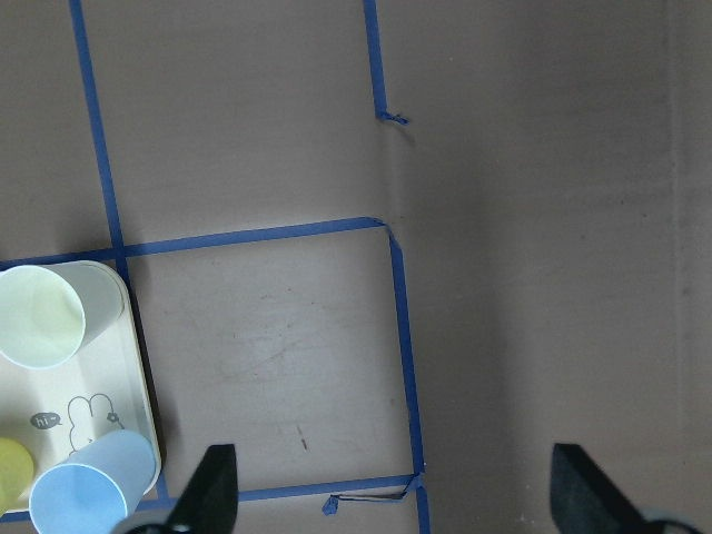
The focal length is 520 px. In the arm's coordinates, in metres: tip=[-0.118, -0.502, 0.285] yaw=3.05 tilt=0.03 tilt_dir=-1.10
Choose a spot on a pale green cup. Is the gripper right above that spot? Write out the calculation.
Pale green cup: pixel (39, 317)
Where the gripper would land: (380, 304)
Gap right in the image ≈ -0.302 m
Gap up in the image ≈ -0.005 m
Image right, in the arm's axes = (cos(yaw), sin(yaw)) = (cos(3.05), sin(3.05)) = (-0.996, 0.091)
Image up, in the arm's axes = (-sin(yaw), cos(yaw)) = (-0.091, -0.996)
Move = gap right · image right + gap up · image up = -0.302 · (-0.996, 0.091) + (-0.005) · (-0.091, -0.996) = (0.301, -0.023) m
Goal = tip + move = (-0.118, -0.502) + (0.301, -0.023) = (0.183, -0.525) m
Distance to move = √(0.301² + (-0.023)²) = 0.302 m
Lined up (within 0.02 m)? 0.302 ≥ 0.02, so no
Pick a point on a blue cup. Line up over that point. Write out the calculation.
Blue cup: pixel (83, 501)
Where the gripper would land: (380, 304)
Gap right in the image ≈ -0.261 m
Gap up in the image ≈ -0.162 m
Image right, in the arm's axes = (cos(yaw), sin(yaw)) = (cos(3.05), sin(3.05)) = (-0.996, 0.091)
Image up, in the arm's axes = (-sin(yaw), cos(yaw)) = (-0.091, -0.996)
Move = gap right · image right + gap up · image up = -0.261 · (-0.996, 0.091) + (-0.162) · (-0.091, -0.996) = (0.275, 0.138) m
Goal = tip + move = (-0.118, -0.502) + (0.275, 0.138) = (0.157, -0.364) m
Distance to move = √(0.275² + 0.138²) = 0.308 m
Lined up before the move (within 0.02 m)? 0.308 ≥ 0.02, so no
